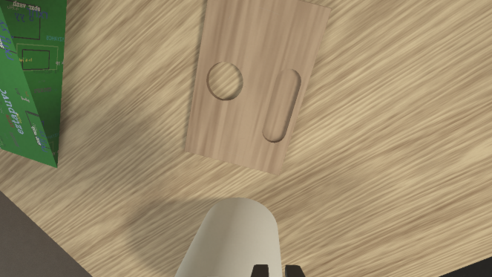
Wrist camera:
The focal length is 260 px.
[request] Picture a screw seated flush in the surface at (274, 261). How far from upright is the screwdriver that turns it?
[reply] roughly 88 deg
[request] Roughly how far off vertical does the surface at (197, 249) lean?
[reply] roughly 2 deg
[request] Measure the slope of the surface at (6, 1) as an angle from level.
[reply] roughly 90 deg
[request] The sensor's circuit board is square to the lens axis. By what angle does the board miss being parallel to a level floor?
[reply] roughly 17 deg
